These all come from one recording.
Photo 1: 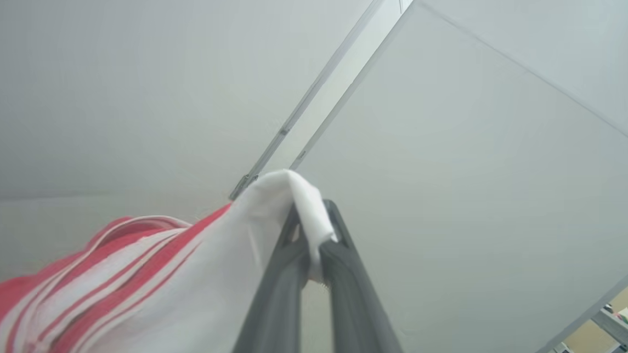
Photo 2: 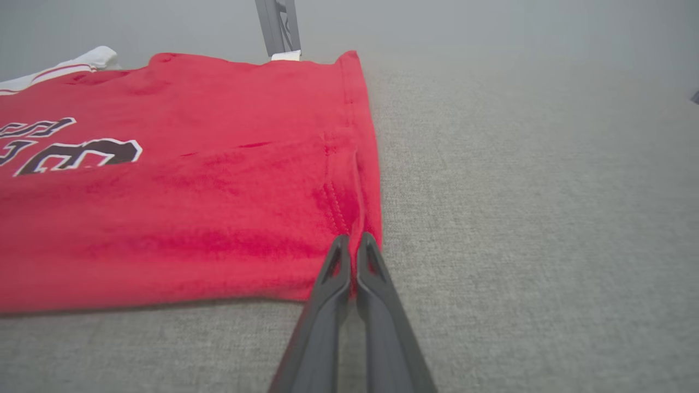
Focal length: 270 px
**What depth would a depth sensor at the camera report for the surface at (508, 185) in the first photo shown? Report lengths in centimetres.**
72.6

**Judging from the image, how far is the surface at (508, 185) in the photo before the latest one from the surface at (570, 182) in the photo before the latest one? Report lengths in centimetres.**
14.9

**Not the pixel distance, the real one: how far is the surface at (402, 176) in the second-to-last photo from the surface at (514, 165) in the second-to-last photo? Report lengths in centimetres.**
30.1

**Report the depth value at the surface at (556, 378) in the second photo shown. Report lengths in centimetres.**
8.5

